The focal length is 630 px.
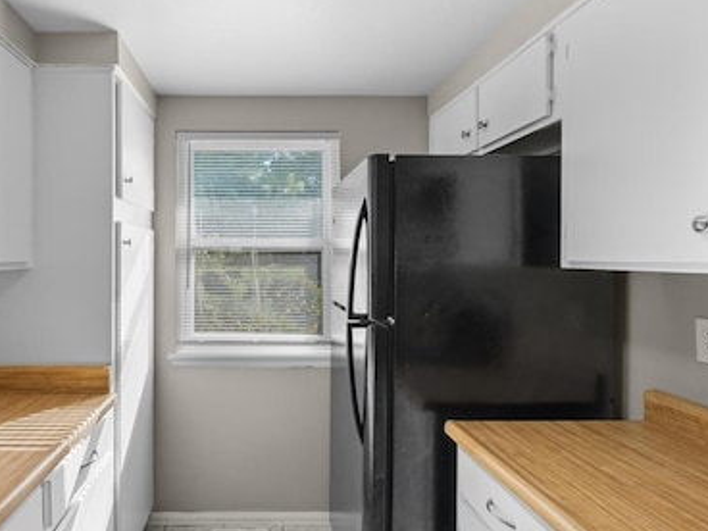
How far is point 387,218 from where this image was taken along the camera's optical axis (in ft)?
6.83

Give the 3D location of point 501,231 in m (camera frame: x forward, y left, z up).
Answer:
(2.10, -0.45, 0.11)

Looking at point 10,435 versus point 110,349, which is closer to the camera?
point 10,435

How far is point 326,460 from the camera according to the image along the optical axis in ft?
11.2

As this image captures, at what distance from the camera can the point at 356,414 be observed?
7.65 feet

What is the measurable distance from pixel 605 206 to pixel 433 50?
136 centimetres

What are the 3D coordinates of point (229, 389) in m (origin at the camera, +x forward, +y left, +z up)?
(3.33, 0.68, -0.67)

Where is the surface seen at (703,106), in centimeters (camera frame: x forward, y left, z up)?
(139, -69, 32)

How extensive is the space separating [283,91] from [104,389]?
6.00 feet

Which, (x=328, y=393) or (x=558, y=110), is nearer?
(x=558, y=110)

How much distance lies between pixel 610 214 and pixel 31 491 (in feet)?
5.12

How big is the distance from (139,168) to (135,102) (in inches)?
11.8

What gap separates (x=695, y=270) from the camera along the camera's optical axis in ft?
4.68

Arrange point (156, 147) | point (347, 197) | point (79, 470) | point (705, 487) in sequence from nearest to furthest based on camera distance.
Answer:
1. point (705, 487)
2. point (79, 470)
3. point (347, 197)
4. point (156, 147)

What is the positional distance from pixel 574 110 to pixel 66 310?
187cm

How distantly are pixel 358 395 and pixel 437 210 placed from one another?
74cm

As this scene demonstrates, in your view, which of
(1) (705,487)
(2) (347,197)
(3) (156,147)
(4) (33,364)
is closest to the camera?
(1) (705,487)

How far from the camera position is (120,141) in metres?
2.42

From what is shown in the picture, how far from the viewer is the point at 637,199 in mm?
1588

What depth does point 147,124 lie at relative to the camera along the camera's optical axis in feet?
9.98

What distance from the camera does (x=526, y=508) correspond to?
1448 mm

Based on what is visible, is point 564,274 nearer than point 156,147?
Yes

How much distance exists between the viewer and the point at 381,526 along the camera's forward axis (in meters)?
2.11
